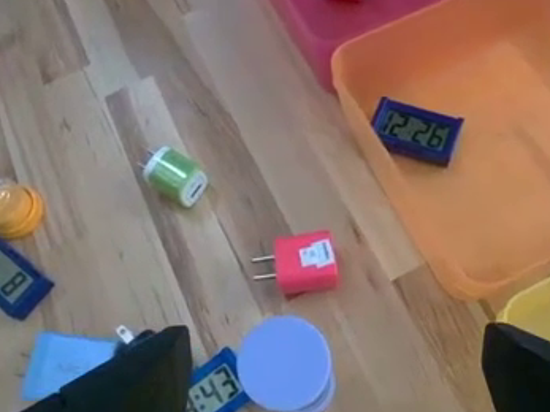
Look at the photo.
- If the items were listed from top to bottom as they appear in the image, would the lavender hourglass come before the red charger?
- No
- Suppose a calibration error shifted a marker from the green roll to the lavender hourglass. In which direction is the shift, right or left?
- Right
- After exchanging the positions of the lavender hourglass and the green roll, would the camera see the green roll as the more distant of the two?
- No
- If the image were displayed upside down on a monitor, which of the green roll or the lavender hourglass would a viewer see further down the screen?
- The green roll
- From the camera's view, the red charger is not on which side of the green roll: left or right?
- Left
